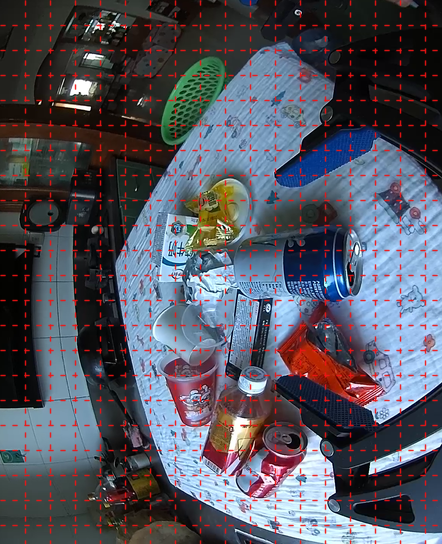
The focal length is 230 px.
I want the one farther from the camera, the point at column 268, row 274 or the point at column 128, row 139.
point at column 128, row 139

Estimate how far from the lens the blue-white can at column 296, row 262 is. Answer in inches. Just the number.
7.0

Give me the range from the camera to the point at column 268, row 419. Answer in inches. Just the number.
10.4

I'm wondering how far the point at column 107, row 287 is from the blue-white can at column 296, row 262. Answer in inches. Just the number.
37.5

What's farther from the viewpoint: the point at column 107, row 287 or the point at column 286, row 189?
point at column 107, row 287

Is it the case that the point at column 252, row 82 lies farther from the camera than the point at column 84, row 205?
No

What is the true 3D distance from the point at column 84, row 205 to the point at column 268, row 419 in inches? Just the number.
49.8

